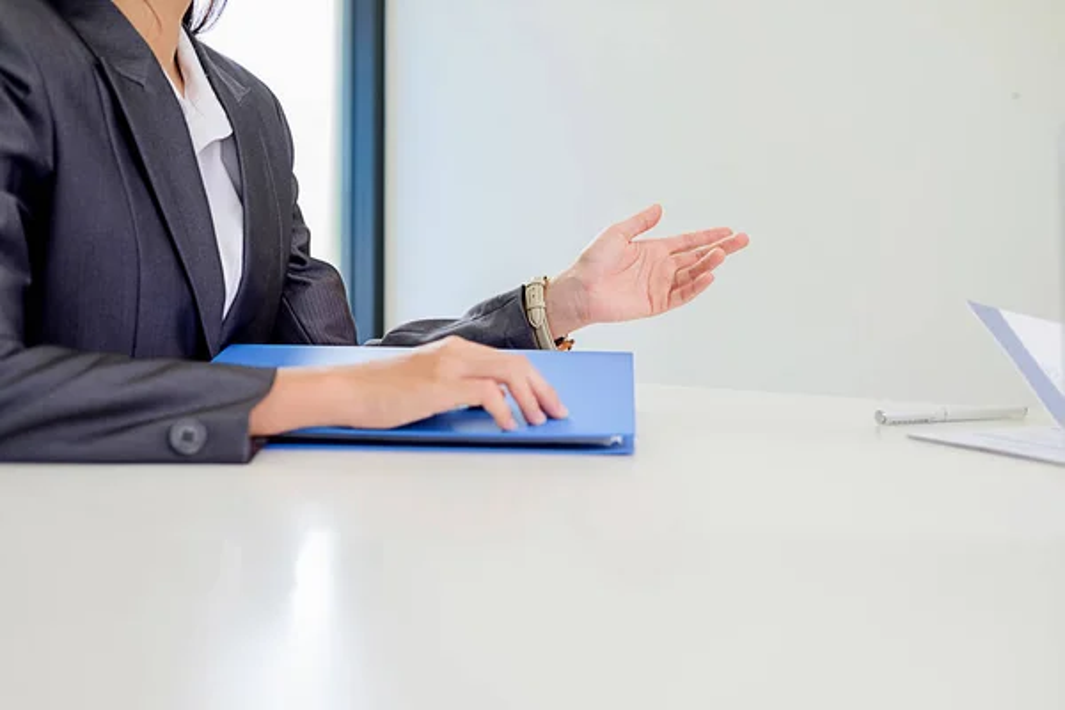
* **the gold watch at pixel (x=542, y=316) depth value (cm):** 136.8
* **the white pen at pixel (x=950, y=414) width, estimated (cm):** 1.1
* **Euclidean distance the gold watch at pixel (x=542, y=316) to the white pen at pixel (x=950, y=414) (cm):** 37.6
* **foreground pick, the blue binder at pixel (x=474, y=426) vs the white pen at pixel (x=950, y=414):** blue binder
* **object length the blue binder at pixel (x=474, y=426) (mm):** 283
